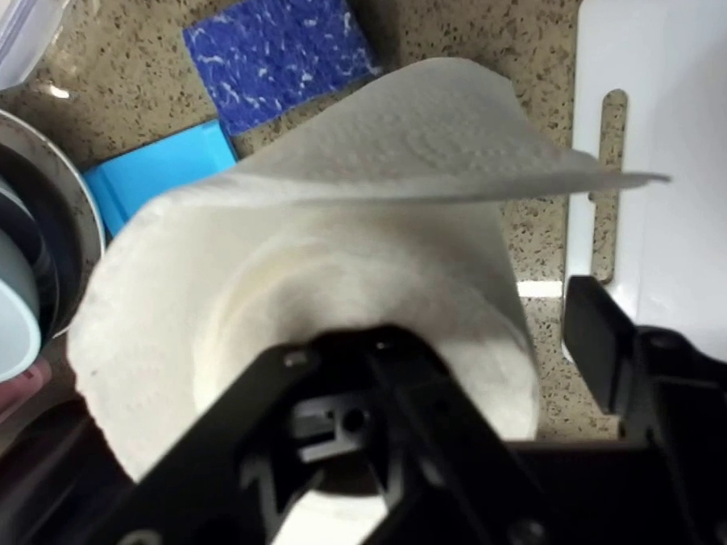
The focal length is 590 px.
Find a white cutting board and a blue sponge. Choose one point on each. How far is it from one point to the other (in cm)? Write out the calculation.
White cutting board: at (716, 48), depth ≈ 34.5 cm
Blue sponge: at (278, 51), depth ≈ 35.2 cm
Difference across the image ≈ 25.6 cm
Depth difference = 35.2 - 34.5 = 0.7 cm
Straight-line distance = √(difference across the image² + depth difference²) = √(25.6² + 0.7²) = 25.6 cm
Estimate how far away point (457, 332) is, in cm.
13.7
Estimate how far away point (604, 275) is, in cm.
40.0
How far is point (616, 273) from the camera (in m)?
0.396
